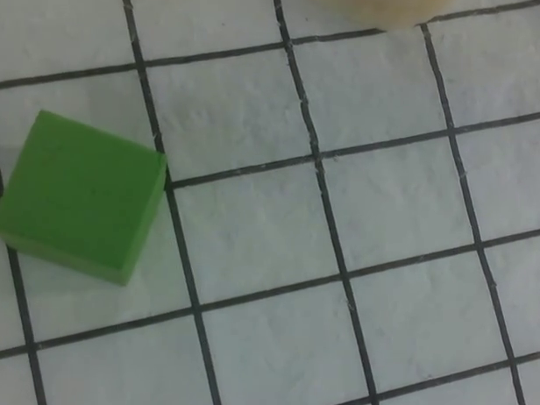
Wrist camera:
1. What's the 3D distance the spot at pixel column 290, row 330 to the spot at pixel column 166, row 30 (inches)?
That's roughly 4.3 inches.
2. Which sits further from the lens, the spot at pixel column 48, row 175 or the spot at pixel column 290, row 330?
It would be the spot at pixel column 290, row 330.
3. What is the depth value of the spot at pixel column 166, row 30 (inches)?
Around 10.7 inches.
4. Estimate the distance between the camera and the spot at pixel column 283, row 59. (Unit: inches)
Looks like 10.9 inches.
